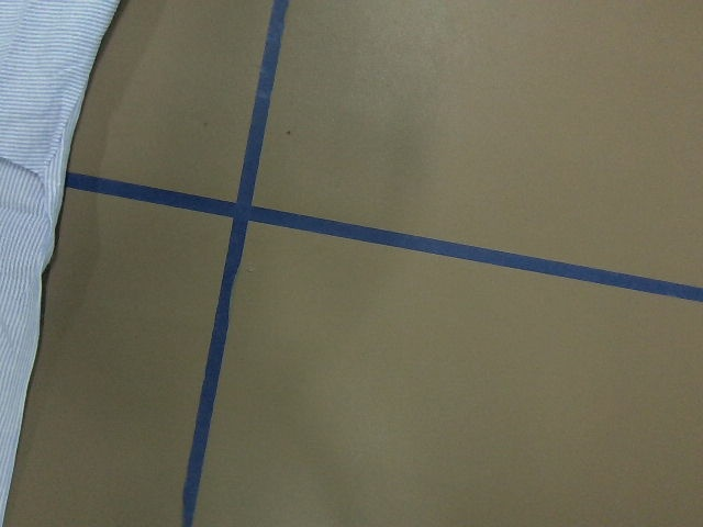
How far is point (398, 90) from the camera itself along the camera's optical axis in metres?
0.343

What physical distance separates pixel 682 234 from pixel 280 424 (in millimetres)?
314

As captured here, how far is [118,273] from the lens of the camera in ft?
1.080

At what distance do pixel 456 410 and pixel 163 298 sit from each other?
21.2cm

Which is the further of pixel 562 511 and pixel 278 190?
pixel 562 511

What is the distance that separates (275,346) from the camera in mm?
339

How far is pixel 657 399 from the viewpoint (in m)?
0.366

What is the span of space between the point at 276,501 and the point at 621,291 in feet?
0.921

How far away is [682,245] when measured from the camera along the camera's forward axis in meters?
0.364

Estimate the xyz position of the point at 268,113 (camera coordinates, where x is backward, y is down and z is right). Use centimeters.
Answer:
(-33.6, -9.8, -5.6)

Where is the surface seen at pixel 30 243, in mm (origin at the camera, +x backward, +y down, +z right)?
(-320, -12, -204)

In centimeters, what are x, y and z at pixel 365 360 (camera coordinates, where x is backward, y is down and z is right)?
(-34.5, 6.7, 0.8)

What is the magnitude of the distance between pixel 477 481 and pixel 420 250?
0.546 feet

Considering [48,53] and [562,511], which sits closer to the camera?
[48,53]

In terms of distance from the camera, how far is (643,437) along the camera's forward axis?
36.6 cm

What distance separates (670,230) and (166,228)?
1.150ft

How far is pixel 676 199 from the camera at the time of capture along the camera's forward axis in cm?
36.3

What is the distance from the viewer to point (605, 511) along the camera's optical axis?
0.364 meters

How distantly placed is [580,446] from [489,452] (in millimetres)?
67

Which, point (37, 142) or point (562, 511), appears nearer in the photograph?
point (37, 142)

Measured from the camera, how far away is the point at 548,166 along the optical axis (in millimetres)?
354
